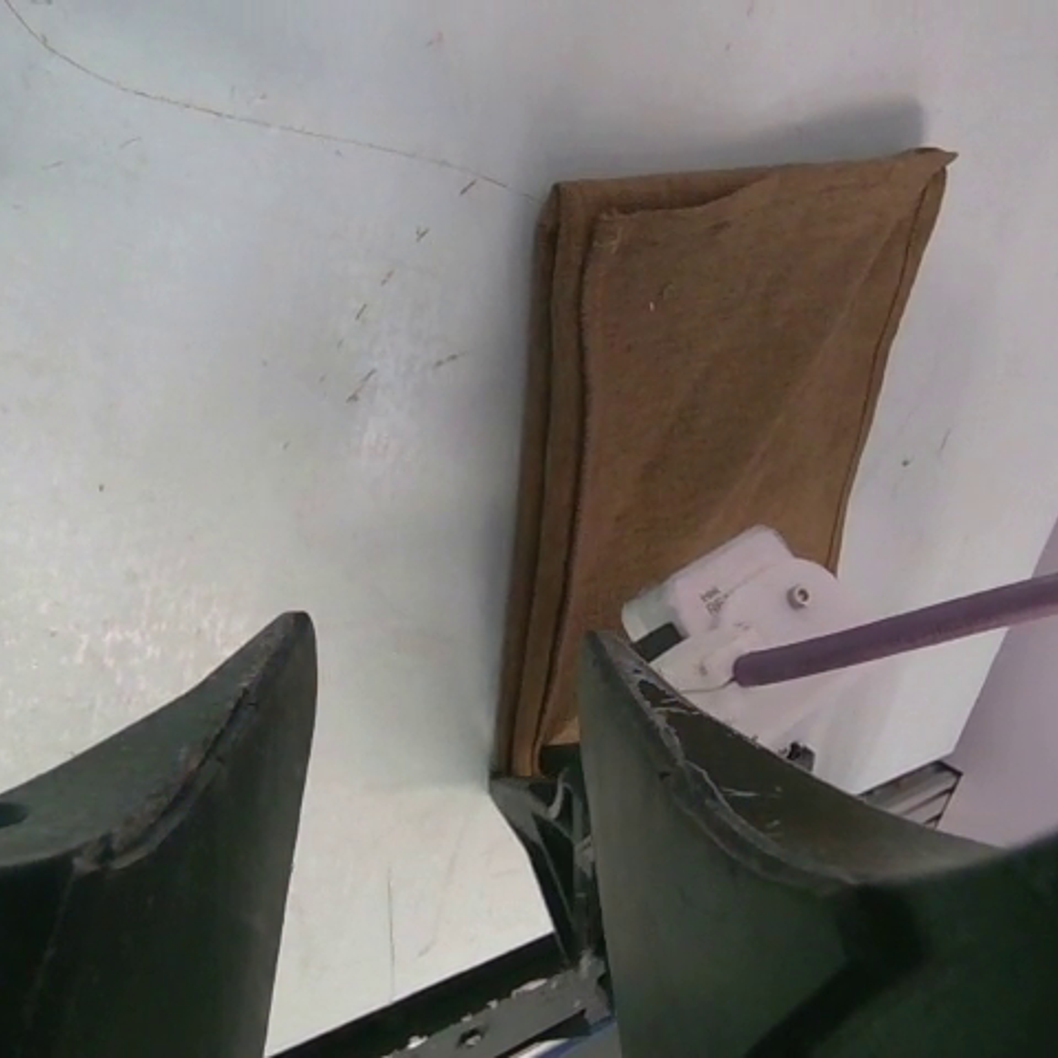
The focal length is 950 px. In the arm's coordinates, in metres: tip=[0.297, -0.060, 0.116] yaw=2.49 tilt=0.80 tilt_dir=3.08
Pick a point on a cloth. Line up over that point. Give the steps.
Cloth: at (719, 276)
Going straight down, the gripper lands at: (147, 453)
Gap right in the picture ≈ 0.212 m
Gap up in the picture ≈ 0.012 m
Picture right, in the arm's axes = (cos(yaw), sin(yaw)) = (cos(2.49), sin(2.49)) = (-0.795, 0.606)
Picture up, in the arm's axes = (-sin(yaw), cos(yaw)) = (-0.606, -0.795)
Move = gap right × picture right + gap up × picture up = 0.212 × (-0.795, 0.606) + 0.012 × (-0.606, -0.795) = (-0.176, 0.119) m
New position = tip + move = (0.297, -0.060) + (-0.176, 0.119) = (0.121, 0.059) m
Length of the move = √((-0.176)² + 0.119²) = 0.212 m
Already lined up (within 0.02 m)? 0.212 ≥ 0.02, so no
